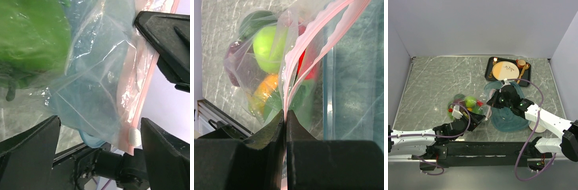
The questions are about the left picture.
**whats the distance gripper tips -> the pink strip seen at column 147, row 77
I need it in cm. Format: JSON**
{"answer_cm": 5.6}

